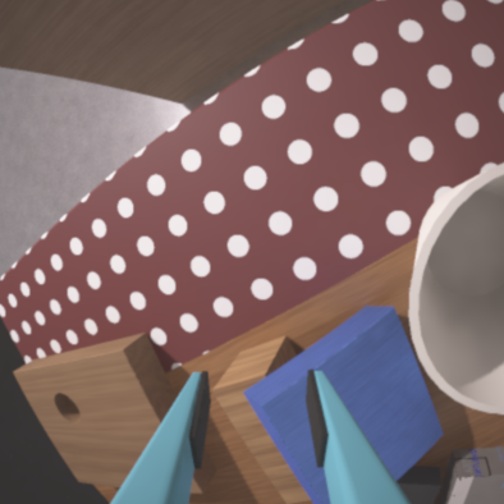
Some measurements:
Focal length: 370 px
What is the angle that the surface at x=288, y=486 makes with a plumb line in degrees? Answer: 90 deg
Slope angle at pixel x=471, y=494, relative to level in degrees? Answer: 0 deg
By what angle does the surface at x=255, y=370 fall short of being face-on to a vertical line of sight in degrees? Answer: 90 deg
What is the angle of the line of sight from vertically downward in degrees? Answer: 22 deg
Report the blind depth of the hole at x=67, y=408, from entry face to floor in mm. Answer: 15 mm
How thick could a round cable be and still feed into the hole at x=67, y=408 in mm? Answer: 29 mm
